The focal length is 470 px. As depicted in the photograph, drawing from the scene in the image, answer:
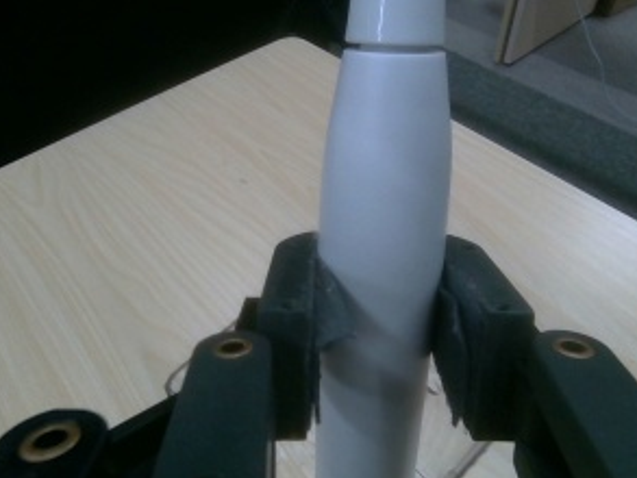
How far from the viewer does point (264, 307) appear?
7.4 centimetres

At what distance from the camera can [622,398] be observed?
2.27 inches

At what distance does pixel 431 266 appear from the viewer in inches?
3.42

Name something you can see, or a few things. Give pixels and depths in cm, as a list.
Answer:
- electric toothbrush [385, 185]: 8.0 cm

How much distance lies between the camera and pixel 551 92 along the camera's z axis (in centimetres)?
159.3

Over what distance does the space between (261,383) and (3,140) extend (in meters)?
0.612

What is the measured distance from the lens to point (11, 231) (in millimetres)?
412

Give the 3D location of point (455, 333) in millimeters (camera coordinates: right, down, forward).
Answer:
(24, 16, 81)

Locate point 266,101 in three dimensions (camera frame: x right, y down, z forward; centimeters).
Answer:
(-5.6, -14.9, 51.2)

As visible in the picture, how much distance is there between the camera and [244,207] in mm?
413

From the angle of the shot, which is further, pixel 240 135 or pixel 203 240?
pixel 240 135

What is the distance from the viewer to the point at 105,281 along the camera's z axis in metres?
0.373

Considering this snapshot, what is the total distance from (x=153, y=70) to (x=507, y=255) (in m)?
0.502

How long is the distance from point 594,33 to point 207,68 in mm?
1780

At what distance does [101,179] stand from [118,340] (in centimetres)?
18.0

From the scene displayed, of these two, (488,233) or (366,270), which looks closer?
(366,270)

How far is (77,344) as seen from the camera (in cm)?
33.8

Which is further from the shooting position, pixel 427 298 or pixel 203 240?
pixel 203 240
